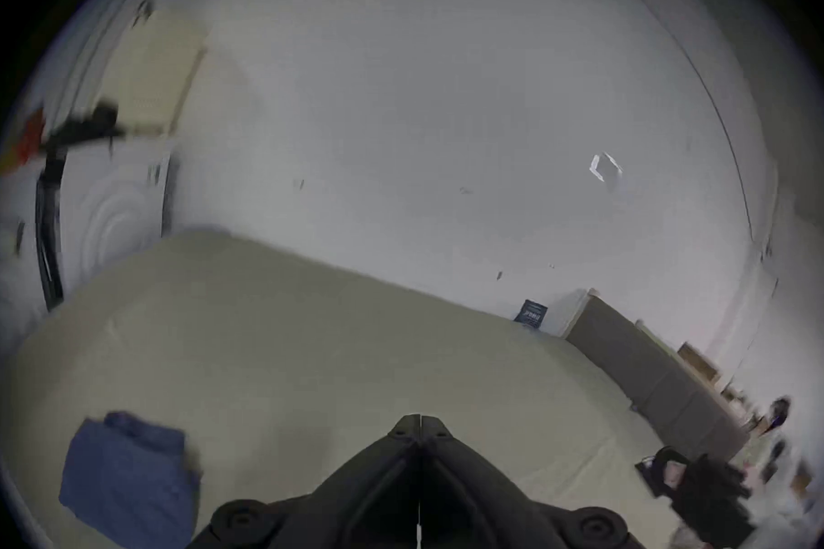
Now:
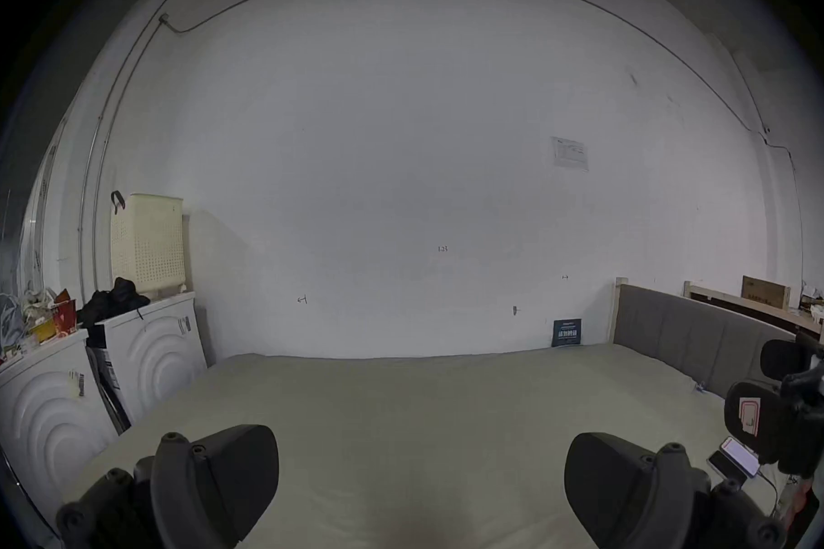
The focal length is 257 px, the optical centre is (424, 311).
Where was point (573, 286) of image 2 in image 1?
[554, 277]
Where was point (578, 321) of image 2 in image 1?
[544, 309]
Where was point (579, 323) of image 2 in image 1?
[544, 311]
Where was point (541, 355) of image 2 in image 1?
[502, 325]
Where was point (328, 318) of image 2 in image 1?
[318, 213]
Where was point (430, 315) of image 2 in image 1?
[422, 248]
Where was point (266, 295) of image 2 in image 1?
[258, 168]
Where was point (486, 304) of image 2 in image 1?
[477, 259]
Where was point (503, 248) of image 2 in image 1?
[514, 216]
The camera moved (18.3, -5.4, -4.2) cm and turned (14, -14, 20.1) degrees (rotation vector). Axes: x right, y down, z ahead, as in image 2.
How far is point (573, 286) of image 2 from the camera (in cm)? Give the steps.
Match in image 1: (554, 277)
Lens distortion: too large to triangulate
Depth ≈ 115.1 cm
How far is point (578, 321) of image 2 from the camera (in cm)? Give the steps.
Match in image 1: (544, 309)
Lens distortion: too large to triangulate
Depth ≈ 119.1 cm
